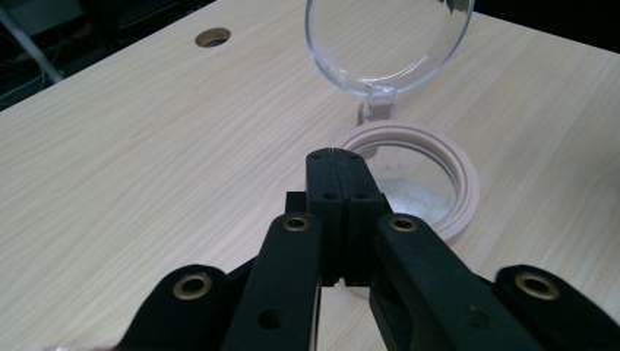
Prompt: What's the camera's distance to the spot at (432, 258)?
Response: Around 6.3 cm.

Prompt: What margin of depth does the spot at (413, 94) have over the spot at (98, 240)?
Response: Close to 7.3 cm.

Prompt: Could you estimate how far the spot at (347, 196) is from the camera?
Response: Somewhere near 8.6 cm.

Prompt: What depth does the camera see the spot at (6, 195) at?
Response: It's roughly 29.6 cm from the lens.

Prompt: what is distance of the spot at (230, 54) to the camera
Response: I'd say 40.3 cm.

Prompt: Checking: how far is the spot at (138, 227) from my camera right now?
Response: Its depth is about 26.4 cm.

